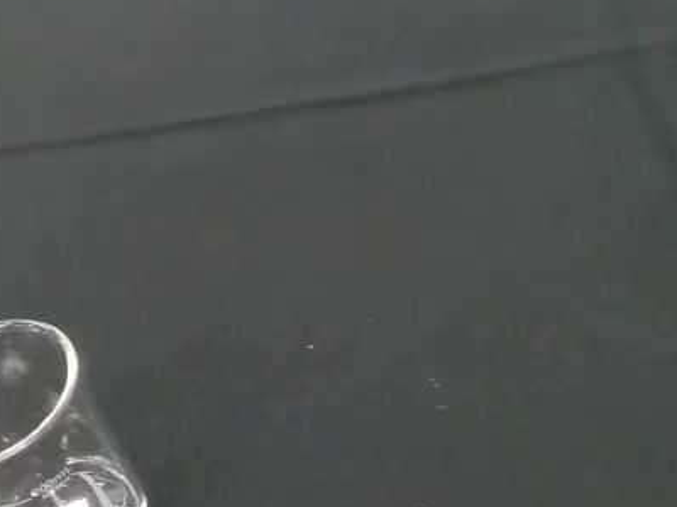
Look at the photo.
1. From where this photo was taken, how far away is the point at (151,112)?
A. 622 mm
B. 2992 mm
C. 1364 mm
A
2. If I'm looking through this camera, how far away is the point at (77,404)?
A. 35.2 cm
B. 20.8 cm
A
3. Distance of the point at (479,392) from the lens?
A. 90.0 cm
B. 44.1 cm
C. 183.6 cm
B
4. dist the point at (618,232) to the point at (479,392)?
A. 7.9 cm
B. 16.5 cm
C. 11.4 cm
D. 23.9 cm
C
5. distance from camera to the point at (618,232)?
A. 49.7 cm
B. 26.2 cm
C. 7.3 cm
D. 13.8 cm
A
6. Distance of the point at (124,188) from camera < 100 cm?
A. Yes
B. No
A
